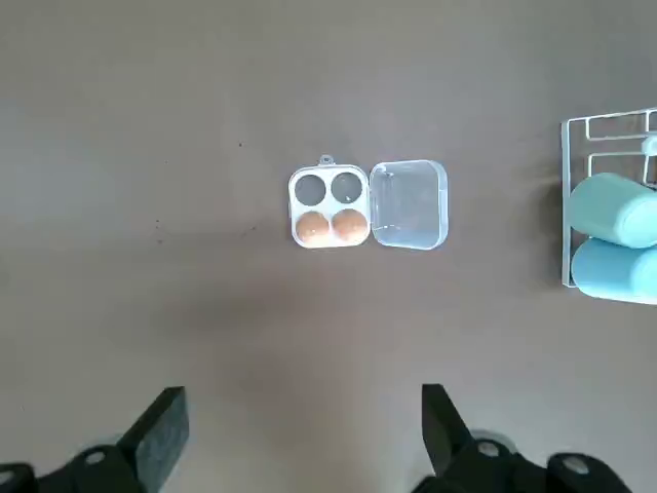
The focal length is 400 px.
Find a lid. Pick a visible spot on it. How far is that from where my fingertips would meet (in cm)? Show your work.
Where the fingertips would meet: pixel (307, 387), depth ≈ 15.6 cm
Lid: pixel (409, 215), depth ≈ 49.8 cm
Ahead = object depth − fingertip depth = 49.8 − 15.6 = 34.2 cm
Right of the fingertips ≈ 10.8 cm
Down from the fingertips ≈ -9.6 cm
Straight-line distance = √(ahead² + right² + down²) = √(34.2² + 10.8² + (-9.6)²) = 37.1 cm
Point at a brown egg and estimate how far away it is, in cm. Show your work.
Position in the image: (350, 223)
Edge pixels: (337, 212), (363, 238)
Size in the image = √((363 − 337)² + (238 − 212)²) = 37 px
Real size ≈ 4.8 cm
Distance from the camera = focal length × real size / size in the image = 400 × 4.8 / 37 = 51.9 cm
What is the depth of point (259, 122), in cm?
52.2
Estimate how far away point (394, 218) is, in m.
0.515
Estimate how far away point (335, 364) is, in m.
0.580
